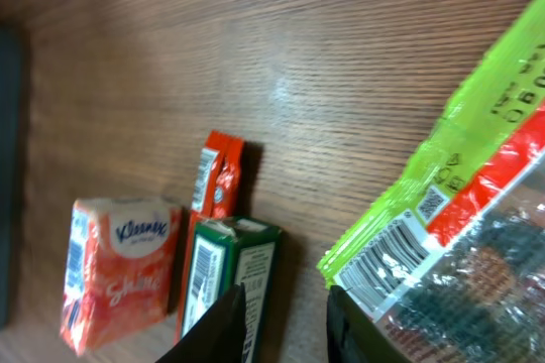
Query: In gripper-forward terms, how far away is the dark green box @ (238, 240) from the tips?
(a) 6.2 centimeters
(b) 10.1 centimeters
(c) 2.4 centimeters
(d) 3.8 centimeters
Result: d
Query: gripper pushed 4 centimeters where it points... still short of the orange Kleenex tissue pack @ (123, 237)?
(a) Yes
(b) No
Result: a
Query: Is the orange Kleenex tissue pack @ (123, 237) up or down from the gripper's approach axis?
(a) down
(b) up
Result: a
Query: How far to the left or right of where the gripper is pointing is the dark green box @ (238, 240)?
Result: left 1.9 centimeters
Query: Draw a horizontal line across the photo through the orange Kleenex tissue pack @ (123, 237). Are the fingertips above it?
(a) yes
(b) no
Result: b
